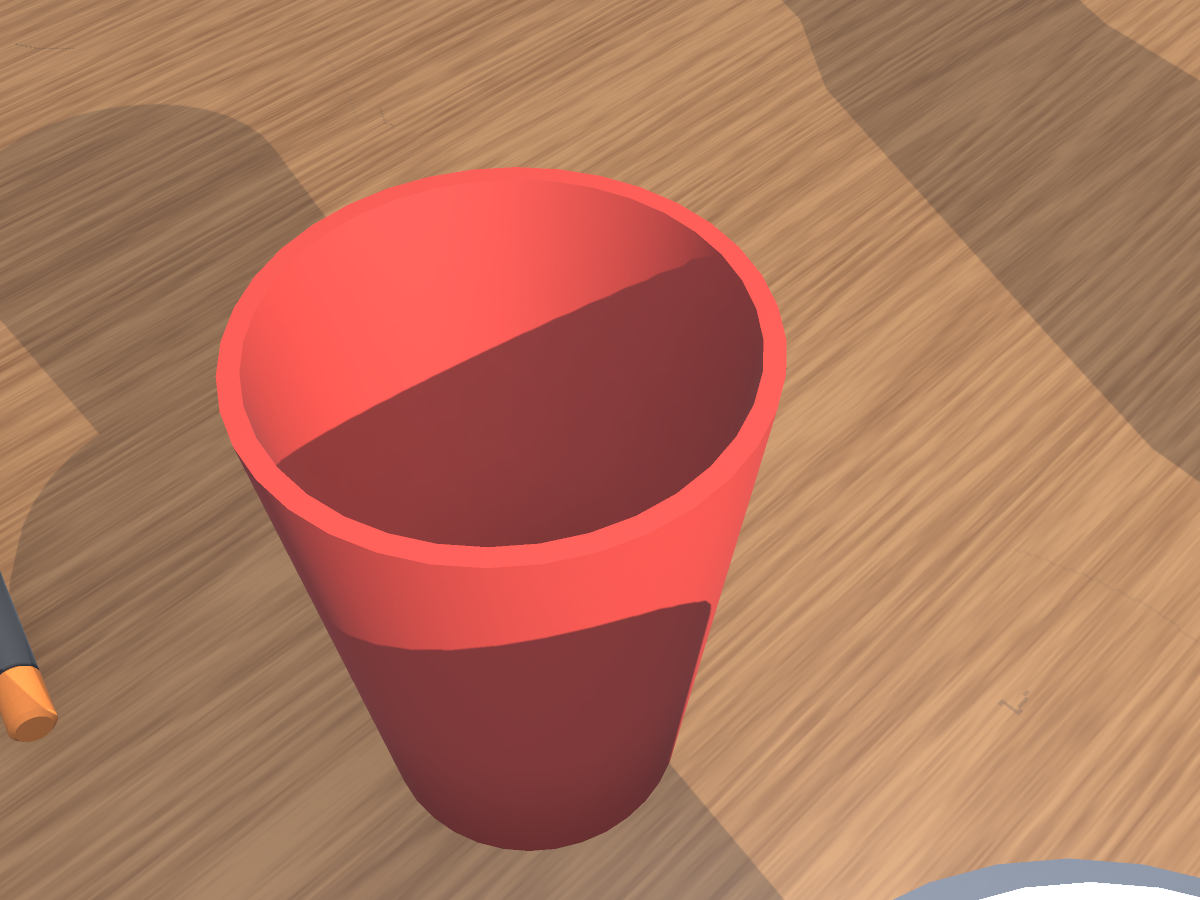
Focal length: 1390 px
Weighing the cup near <510, 431> against the spot at pixel <698, 491> for camera distance, the nearer is the spot at pixel <698, 491>.
The spot at pixel <618, 171> is at a depth of 36 centimeters.
The spot at pixel <287, 458> is at a depth of 20 centimeters.
In the comparison between the spot at pixel <1107, 231> and the spot at pixel <470, 305>, the closer to the camera is the spot at pixel <470, 305>.
The straight-line distance between the spot at pixel <698, 491> and the cup near <510, 431> is 8 centimeters.
The range from the camera to the spot at pixel <583, 158> is 37 centimeters.
